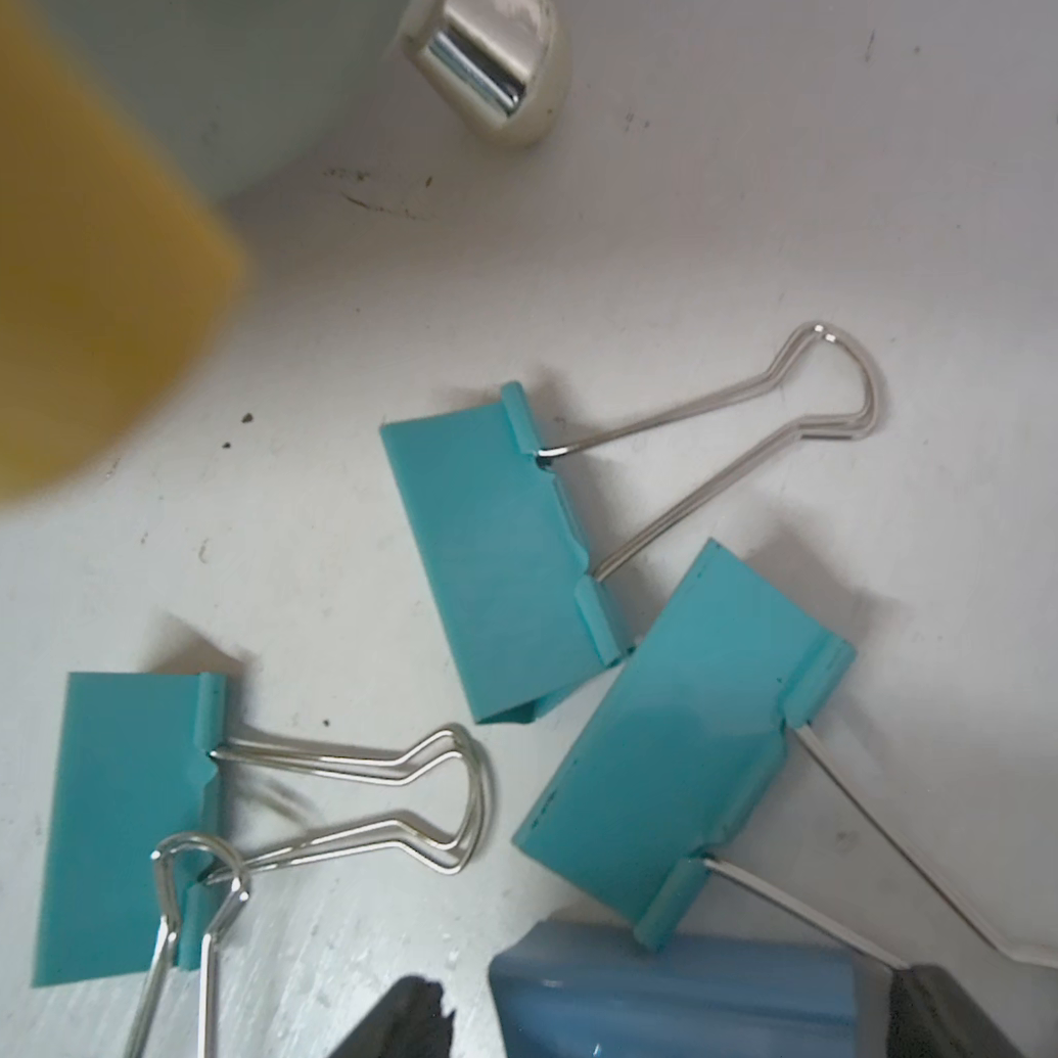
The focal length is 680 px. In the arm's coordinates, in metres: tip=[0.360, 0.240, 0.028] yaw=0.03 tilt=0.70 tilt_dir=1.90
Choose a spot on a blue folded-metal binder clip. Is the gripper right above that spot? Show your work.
Blue folded-metal binder clip: at (678, 1035)
Spot straight below the gripper: (651, 998)
Offset right in the picture ~ 0.004 m
Offset up in the picture ~ -0.002 m
Picture right, in the arm's axes = (cos(yaw), sin(yaw)) = (cos(0.03), sin(0.03)) = (1.000, 0.030)
Picture up, in the arm's axes = (-sin(yaw), cos(yaw)) = (-0.030, 1.000)
Move = offset right * picture right + offset up * picture up = 0.004 * (1.000, 0.030) + (-0.002) * (-0.030, 1.000) = (0.004, -0.002) m
Goal = tip + move = (0.360, 0.240) + (0.004, -0.002) = (0.364, 0.238) m
Distance to move = sqrt(0.004**2 + (-0.002)**2) = 0.004 m
Lined up (within 0.02 m)? 0.004 < 0.02, so yes
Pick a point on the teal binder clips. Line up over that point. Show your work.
Teal binder clips: at (687, 749)
Spot straight below the gripper: (651, 998)
Offset right in the picture ~ 0.006 m
Offset up in the picture ~ 0.031 m
Picture right, in the arm's axes = (cos(yaw), sin(yaw)) = (cos(0.03), sin(0.03)) = (1.000, 0.030)
Picture up, in the arm's axes = (-sin(yaw), cos(yaw)) = (-0.030, 1.000)
Move = offset right * picture right + offset up * picture up = 0.006 * (1.000, 0.030) + 0.031 * (-0.030, 1.000) = (0.005, 0.031) m
Goal = tip + move = (0.360, 0.240) + (0.005, 0.031) = (0.365, 0.271) m
Distance to move = sqrt(0.005**2 + 0.031**2) = 0.031 m
Lined up before moving (within 0.02 m)? 0.031 >= 0.02, so no
